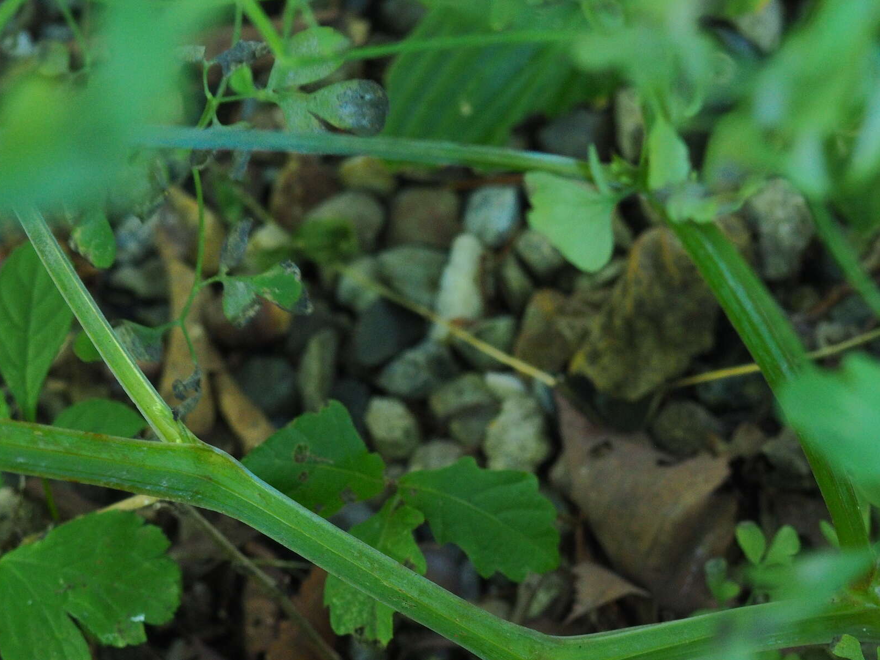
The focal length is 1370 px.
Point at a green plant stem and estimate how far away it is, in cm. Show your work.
Position in the image: (768, 354)
Edges: (703, 224), (865, 546)
Apparent span = √((865 - 703)² + (546 - 224)²) = 360 px
Physical span ≈ 7.2 cm
Distance = focal length · physical span / apparent span = 1370 · 7.2 / 360 = 27.4 cm
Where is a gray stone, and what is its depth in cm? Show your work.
Position in the image: (459, 286)
Edges: (444, 339), (472, 234)
Apparent span = √((472 - 444)² + (339 - 234)²) = 109 px
Physical span ≈ 2.9 cm
Distance = focal length · physical span / apparent span = 1370 · 2.9 / 109 = 36.4 cm
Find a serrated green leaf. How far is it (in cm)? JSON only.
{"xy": [79, 589], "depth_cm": 27.6}
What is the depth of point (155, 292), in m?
0.38
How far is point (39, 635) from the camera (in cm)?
27.4
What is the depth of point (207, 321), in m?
0.36
